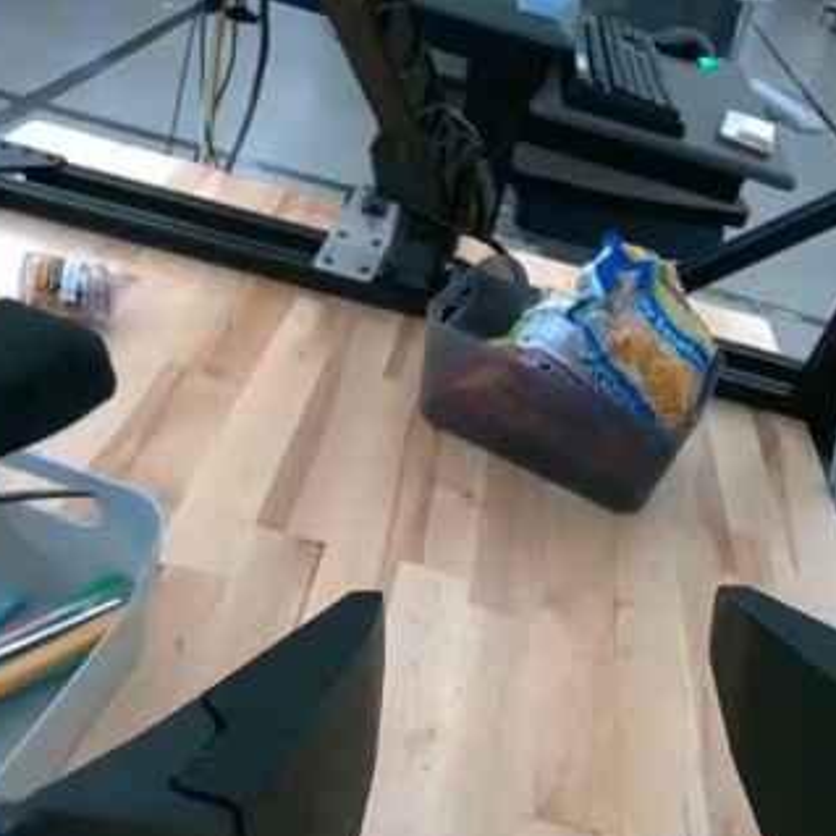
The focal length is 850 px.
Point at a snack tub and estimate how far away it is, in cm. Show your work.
Pixel: (504, 404)
Endpoints: (428, 321), (682, 442)
Apparent size = sqrt((682 - 428)^2 + (442 - 321)^2) = 281 px
Real size: about 18.6 cm
Distance from the camera = focal length * real size / apparent size = 850 * 18.6 / 281 = 56.3 cm
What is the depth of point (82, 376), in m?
0.248
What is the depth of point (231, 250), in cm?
70.4
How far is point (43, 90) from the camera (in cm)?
306.9
